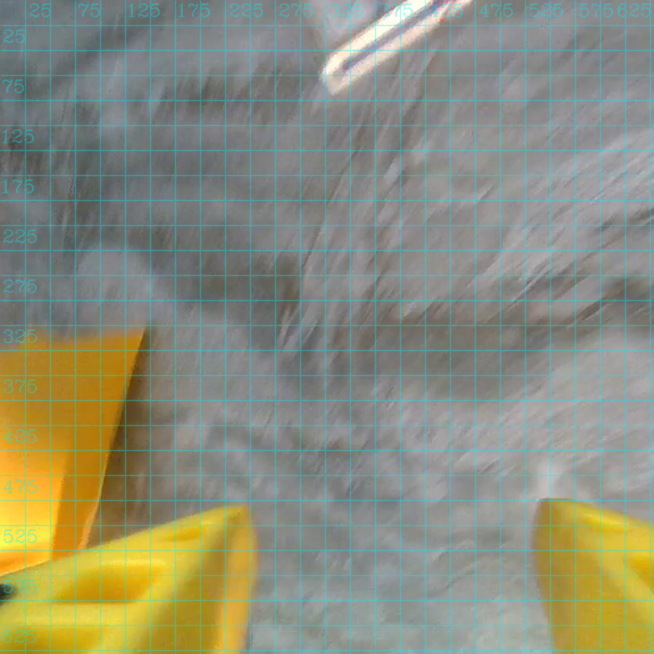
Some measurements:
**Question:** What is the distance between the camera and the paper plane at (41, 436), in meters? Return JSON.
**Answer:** {"result_m": 0.253}

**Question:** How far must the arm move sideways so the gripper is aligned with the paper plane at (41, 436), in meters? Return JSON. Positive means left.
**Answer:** {"left_m": 0.168}

